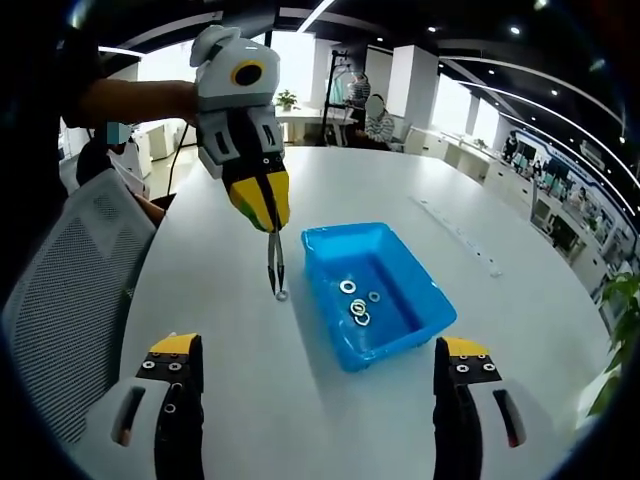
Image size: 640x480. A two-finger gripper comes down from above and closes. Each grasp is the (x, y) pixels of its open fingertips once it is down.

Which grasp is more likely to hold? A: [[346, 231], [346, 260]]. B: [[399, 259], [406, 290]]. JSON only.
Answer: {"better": "A", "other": "finger_hits_object"}

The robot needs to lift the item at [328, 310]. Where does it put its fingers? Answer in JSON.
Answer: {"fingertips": [[302, 289], [333, 284]]}

